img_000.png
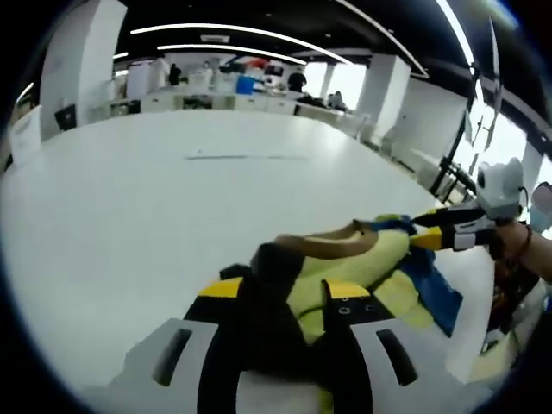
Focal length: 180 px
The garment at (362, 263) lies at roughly 16 cm from the camera.
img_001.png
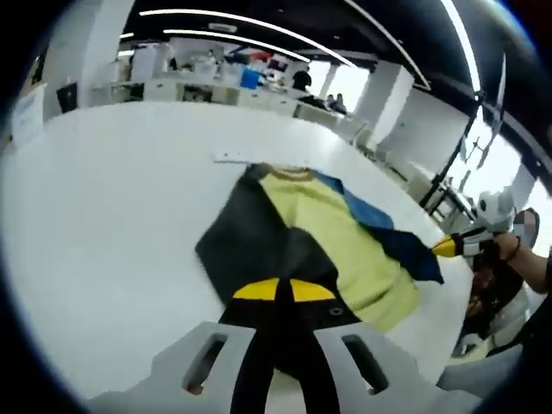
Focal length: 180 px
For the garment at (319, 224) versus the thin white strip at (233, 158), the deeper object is the thin white strip.
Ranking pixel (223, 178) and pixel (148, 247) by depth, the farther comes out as pixel (223, 178).
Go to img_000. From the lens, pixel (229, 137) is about 45 cm away.
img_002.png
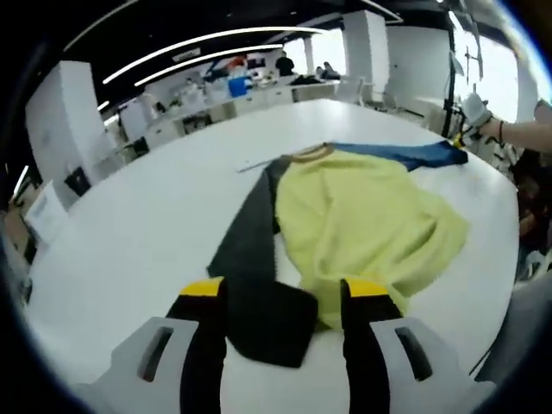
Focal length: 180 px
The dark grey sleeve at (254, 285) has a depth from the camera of 18 cm.
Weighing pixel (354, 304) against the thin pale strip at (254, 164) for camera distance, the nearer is pixel (354, 304).
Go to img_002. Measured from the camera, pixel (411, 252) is 19 cm away.
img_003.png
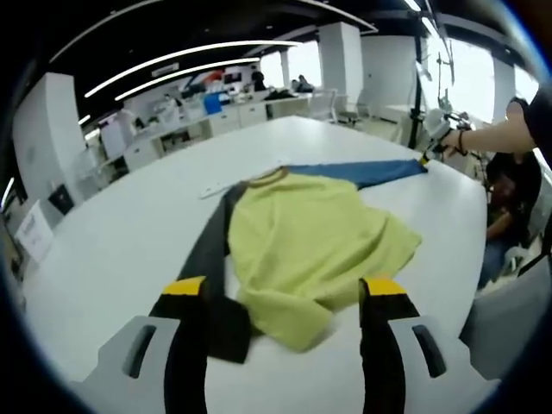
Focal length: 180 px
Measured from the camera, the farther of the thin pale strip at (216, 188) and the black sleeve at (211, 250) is the thin pale strip.
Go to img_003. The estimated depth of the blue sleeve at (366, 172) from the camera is 45 cm.
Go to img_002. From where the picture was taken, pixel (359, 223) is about 24 cm away.
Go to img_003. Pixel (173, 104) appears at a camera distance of 433 cm.
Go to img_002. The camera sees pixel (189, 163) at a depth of 50 cm.
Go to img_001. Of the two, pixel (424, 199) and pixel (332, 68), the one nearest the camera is pixel (424, 199).
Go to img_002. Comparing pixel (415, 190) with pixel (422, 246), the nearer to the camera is pixel (422, 246).
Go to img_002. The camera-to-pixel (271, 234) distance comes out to 24 cm.
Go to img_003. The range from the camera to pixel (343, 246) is 27 cm.
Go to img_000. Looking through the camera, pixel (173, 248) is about 16 cm away.
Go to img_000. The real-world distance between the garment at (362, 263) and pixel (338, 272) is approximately 3 cm.
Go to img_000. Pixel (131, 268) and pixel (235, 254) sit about 11 cm from each other.
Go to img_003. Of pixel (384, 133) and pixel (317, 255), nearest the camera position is pixel (317, 255).
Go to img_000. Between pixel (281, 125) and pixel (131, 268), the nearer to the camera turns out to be pixel (131, 268).
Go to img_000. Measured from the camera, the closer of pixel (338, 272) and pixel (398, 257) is pixel (338, 272).
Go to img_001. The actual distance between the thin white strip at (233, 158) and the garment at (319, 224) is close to 24 cm.
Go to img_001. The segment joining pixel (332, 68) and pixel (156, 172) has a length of 673 cm.
